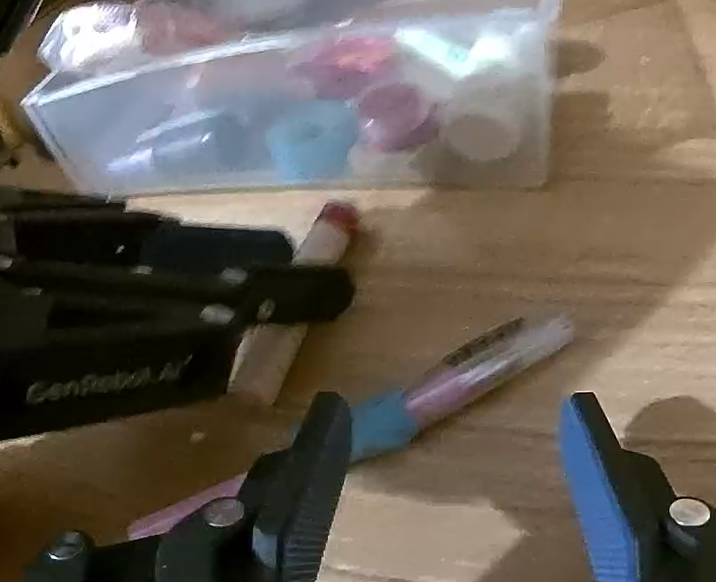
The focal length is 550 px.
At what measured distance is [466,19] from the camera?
151 mm

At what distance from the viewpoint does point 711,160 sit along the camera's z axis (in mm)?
181

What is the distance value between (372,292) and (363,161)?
5.8cm

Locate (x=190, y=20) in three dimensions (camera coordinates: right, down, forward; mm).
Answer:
(-77, -115, 211)

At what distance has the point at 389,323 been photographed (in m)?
0.178

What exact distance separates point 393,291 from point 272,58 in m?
0.094

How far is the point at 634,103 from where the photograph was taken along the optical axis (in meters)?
0.216

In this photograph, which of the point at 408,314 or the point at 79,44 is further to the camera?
the point at 79,44

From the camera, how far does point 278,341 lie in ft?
0.580

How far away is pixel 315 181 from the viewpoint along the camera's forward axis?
0.764 ft

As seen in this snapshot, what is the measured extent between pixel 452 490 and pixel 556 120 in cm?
16.6

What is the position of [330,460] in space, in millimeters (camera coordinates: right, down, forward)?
(-6, 31, 97)

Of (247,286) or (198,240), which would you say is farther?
(198,240)

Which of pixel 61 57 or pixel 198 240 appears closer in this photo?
pixel 198 240

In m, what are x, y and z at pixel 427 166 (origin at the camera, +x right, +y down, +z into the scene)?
(0.026, -0.048, 0.207)

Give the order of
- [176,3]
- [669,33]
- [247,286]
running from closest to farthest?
[247,286] < [669,33] < [176,3]

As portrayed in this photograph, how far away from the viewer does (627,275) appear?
0.527 feet

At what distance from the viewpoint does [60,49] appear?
208 mm

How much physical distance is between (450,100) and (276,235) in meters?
0.078

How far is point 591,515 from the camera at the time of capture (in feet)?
0.278

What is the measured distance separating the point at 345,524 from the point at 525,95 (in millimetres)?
144

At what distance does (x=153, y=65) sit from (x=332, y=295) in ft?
0.403

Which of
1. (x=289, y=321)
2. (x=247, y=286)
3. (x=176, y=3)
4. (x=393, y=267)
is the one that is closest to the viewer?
(x=247, y=286)
